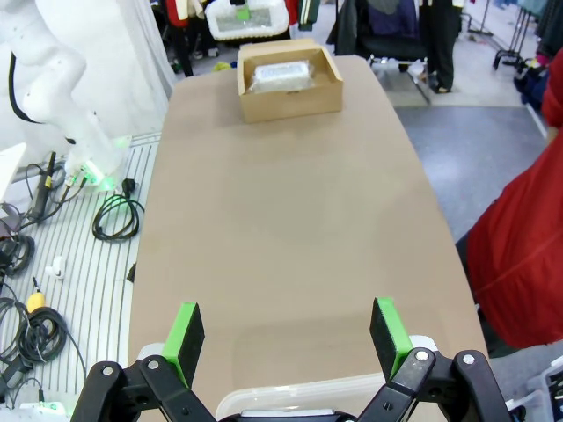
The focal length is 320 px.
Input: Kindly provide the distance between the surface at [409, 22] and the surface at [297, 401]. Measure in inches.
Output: Approx. 107.5 in.
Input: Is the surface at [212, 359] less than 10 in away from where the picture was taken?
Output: No.
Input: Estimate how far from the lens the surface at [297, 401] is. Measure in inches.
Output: Approx. 14.9 in.
